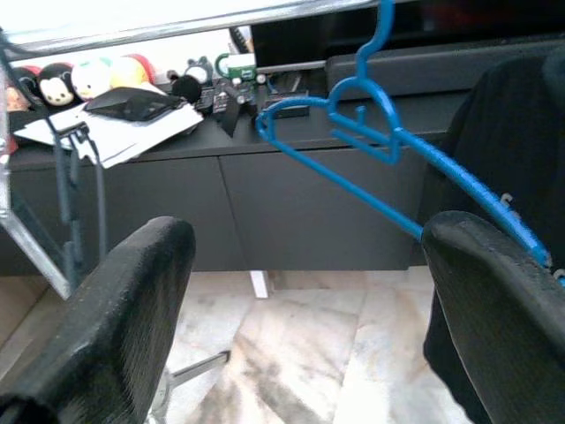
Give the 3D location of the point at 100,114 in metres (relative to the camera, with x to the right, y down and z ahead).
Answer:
(-0.402, -0.213, 0.777)

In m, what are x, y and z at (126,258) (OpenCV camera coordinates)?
(-0.032, 0.009, 0.071)

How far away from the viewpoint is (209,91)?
855 millimetres

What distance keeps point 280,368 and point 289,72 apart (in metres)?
0.74

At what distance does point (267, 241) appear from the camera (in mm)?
825

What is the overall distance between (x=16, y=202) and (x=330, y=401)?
29.89 inches

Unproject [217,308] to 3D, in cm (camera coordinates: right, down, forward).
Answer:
(-20.2, 28.8, 107.5)

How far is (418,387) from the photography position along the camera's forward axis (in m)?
0.84

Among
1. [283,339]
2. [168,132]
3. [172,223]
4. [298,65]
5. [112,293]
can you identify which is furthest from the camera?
[283,339]

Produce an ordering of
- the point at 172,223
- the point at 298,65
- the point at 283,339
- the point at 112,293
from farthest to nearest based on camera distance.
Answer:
the point at 283,339, the point at 298,65, the point at 172,223, the point at 112,293

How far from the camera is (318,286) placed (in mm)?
1097

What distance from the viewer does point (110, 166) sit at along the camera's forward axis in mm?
714

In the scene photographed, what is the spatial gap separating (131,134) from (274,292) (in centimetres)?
62.2

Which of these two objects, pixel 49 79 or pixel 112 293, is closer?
pixel 112 293

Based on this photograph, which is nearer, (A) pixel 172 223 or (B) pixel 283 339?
(A) pixel 172 223

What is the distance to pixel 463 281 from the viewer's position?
0.266 ft

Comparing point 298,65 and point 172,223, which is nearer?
point 172,223

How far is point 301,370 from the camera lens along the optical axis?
0.91 meters

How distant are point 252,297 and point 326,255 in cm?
35.5

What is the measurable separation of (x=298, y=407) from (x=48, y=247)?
675 millimetres

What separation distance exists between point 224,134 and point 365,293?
24.97 inches

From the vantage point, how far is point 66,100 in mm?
958

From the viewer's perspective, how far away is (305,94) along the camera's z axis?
2.574 ft
